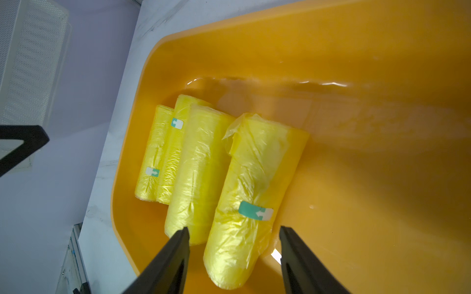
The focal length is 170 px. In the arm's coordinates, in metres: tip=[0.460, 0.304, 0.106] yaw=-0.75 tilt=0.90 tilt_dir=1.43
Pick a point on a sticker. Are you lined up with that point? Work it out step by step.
Sticker: pixel (254, 212)
Where the gripper would land if it went straight down: (268, 223)
Offset right in the image ~ -0.006 m
Offset up in the image ~ 0.008 m
Image right, in the arm's axes = (cos(yaw), sin(yaw)) = (cos(-0.75), sin(-0.75)) = (0.732, -0.682)
Image up, in the arm's axes = (-sin(yaw), cos(yaw)) = (0.682, 0.732)
Move = offset right * image right + offset up * image up = -0.006 * (0.732, -0.682) + 0.008 * (0.682, 0.732) = (0.001, 0.010) m
Target = tip + move = (0.460, 0.304) + (0.001, 0.010) = (0.461, 0.314) m
Distance to move = sqrt(0.001**2 + 0.010**2) = 0.010 m
Lined up (within 0.02 m)? 0.010 < 0.02, so yes
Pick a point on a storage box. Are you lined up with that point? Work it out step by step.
Storage box: pixel (369, 190)
Where the gripper would land if it went straight down: (268, 223)
Offset right in the image ~ 0.069 m
Offset up in the image ~ 0.024 m
Image right, in the arm's axes = (cos(yaw), sin(yaw)) = (cos(-0.75), sin(-0.75)) = (0.732, -0.682)
Image up, in the arm's axes = (-sin(yaw), cos(yaw)) = (0.682, 0.732)
Move = offset right * image right + offset up * image up = 0.069 * (0.732, -0.682) + 0.024 * (0.682, 0.732) = (0.067, -0.029) m
Target = tip + move = (0.460, 0.304) + (0.067, -0.029) = (0.527, 0.275) m
Distance to move = sqrt(0.067**2 + (-0.029)**2) = 0.073 m
Lined up (within 0.02 m)? 0.073 >= 0.02, so no
